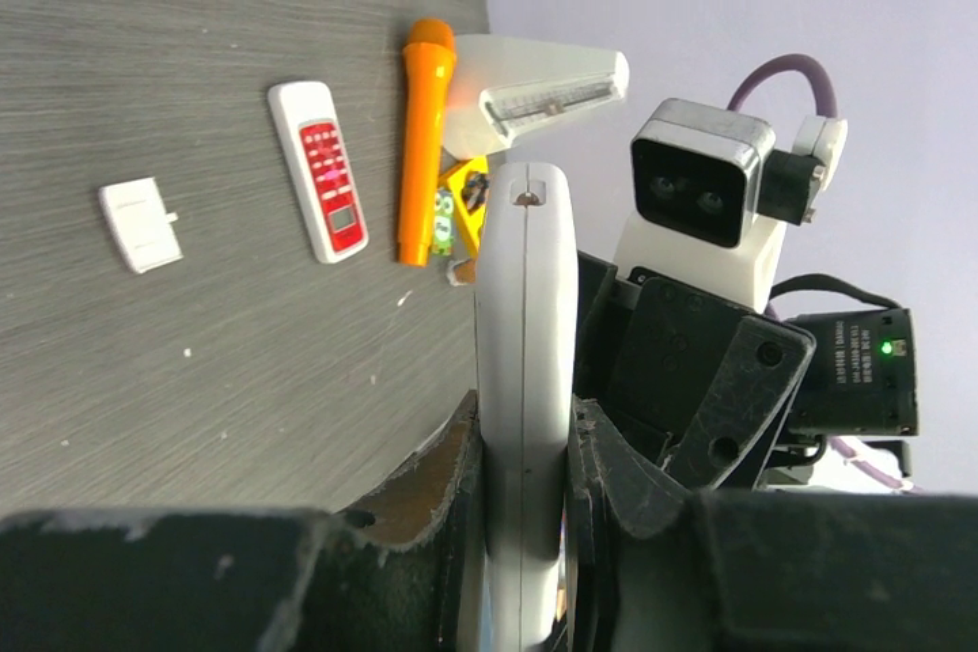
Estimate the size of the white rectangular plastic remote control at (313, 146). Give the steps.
Actual size ≈ 13.4 cm
Edge pixels: (295, 81), (346, 257)
Size in the image = sqrt((346 - 295)^2 + (257 - 81)^2) = 183 px
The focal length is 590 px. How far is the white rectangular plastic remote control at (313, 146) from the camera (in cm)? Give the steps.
Depth = focal length * actual size / size in the image = 590 * 13.4 / 183 = 43.2 cm
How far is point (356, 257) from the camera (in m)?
0.511
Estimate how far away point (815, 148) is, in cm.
18.7
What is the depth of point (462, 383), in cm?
69.0
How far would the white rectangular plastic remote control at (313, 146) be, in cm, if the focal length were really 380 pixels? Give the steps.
Depth = focal length * actual size / size in the image = 380 * 13.4 / 183 = 27.8 cm
